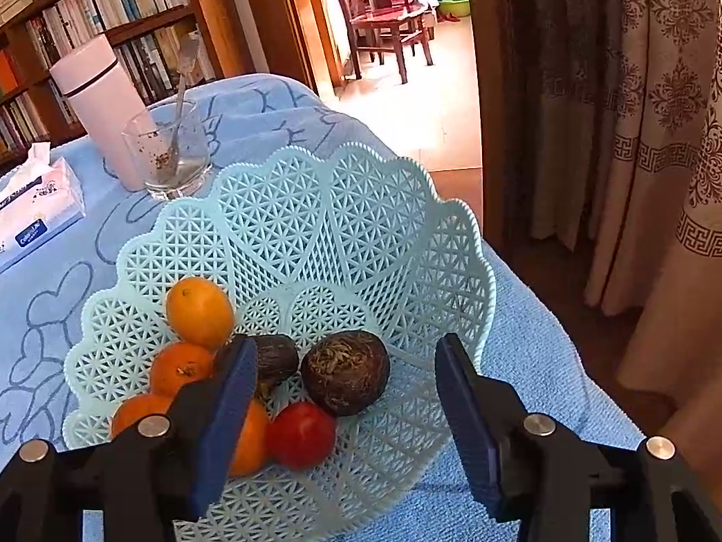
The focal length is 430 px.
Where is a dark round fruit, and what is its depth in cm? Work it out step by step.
Position in the image: (345, 369)
Edge pixels: (307, 392), (386, 352)
Span in the image = √((386 - 307)² + (392 - 352)²) = 89 px
Physical span ≈ 3.9 cm
Depth = focal length · physical span / span in the image = 430 · 3.9 / 89 = 18.8 cm
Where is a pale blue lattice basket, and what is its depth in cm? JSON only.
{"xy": [314, 248], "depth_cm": 24.9}
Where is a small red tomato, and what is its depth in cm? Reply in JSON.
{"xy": [303, 432], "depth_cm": 15.8}
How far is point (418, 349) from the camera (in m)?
0.182
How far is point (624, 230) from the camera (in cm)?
74.2
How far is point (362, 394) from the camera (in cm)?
17.1
